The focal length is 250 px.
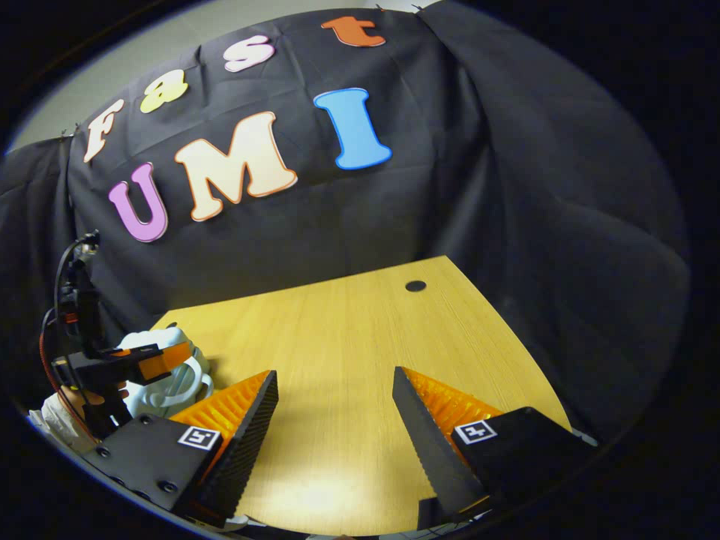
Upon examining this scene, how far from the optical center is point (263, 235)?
2.414ft

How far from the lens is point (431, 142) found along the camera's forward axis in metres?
0.669

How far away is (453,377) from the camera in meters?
0.354

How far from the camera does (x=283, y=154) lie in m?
0.639

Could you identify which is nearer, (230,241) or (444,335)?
(444,335)

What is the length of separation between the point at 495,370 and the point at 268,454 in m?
0.416

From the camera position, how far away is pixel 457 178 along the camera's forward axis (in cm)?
72.9

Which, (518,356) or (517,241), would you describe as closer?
(518,356)

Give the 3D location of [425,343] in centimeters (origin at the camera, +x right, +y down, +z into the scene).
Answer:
(13.5, 16.4, 45.0)

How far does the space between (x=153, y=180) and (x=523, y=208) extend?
1.335 metres

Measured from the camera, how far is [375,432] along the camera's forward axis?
0.289m

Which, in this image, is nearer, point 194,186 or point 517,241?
point 194,186

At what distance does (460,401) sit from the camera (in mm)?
99

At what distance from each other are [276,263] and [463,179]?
28.90 inches

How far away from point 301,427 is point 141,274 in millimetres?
971

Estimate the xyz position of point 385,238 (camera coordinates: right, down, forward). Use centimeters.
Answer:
(8.7, -11.9, 78.4)

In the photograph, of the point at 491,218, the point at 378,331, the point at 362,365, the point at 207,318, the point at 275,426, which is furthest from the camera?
the point at 491,218

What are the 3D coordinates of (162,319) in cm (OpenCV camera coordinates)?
(-83.6, 23.9, 74.6)

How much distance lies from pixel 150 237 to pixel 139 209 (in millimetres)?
138

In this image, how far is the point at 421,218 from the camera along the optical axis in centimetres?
76.9

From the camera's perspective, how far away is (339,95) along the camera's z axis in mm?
584

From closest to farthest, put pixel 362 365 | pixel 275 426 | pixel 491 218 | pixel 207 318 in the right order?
pixel 275 426 < pixel 362 365 < pixel 207 318 < pixel 491 218

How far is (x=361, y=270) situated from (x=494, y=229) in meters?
0.547
